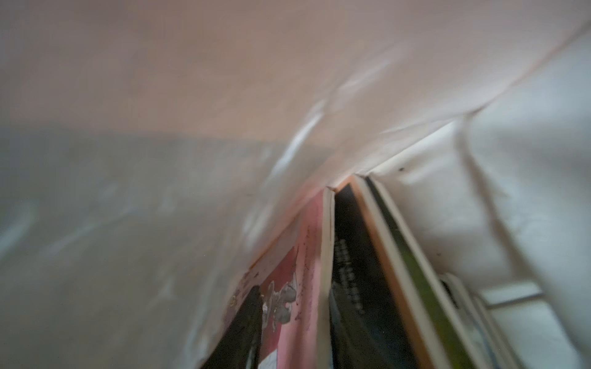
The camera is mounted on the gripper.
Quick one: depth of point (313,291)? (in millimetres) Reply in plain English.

Point (313,291) has a depth from the camera of 99 millimetres.

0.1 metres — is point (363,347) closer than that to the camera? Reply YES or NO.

YES

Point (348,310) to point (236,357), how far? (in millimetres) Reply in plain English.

distance from point (348,310) to point (236,357) is roughly 40 millimetres

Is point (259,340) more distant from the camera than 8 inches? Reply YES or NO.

NO

